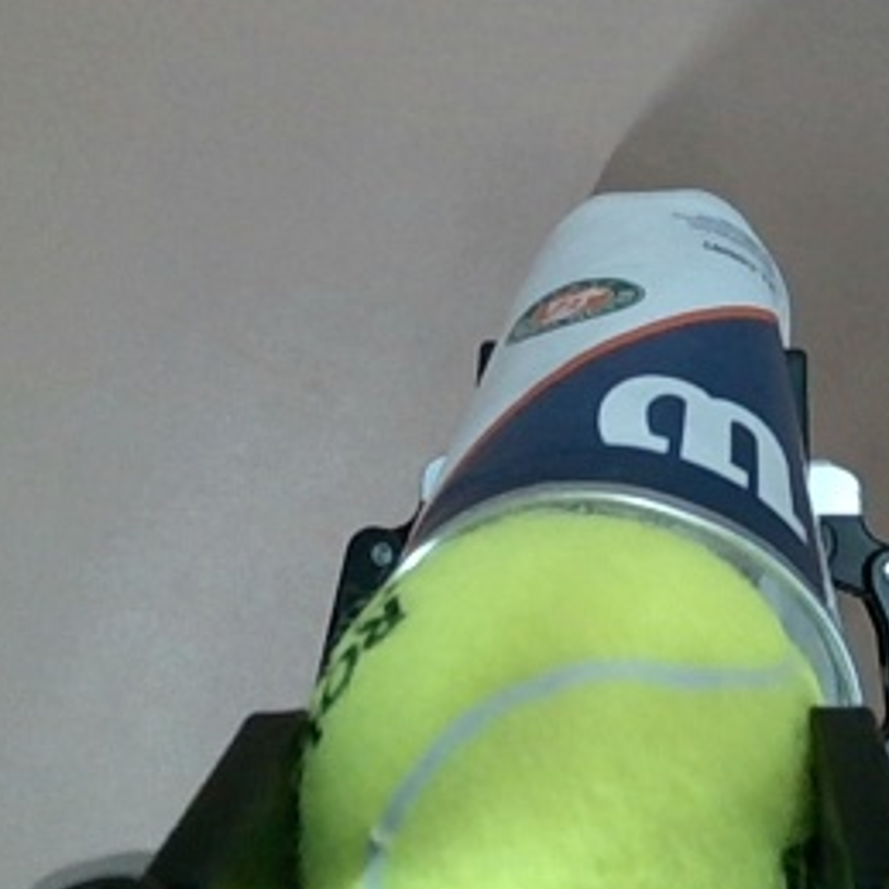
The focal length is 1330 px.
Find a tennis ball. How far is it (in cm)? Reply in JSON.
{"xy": [557, 801], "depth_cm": 13.4}
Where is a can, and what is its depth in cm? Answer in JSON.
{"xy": [633, 396], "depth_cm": 20.6}
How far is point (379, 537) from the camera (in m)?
0.28
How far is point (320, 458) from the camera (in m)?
0.42
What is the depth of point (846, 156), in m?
0.38
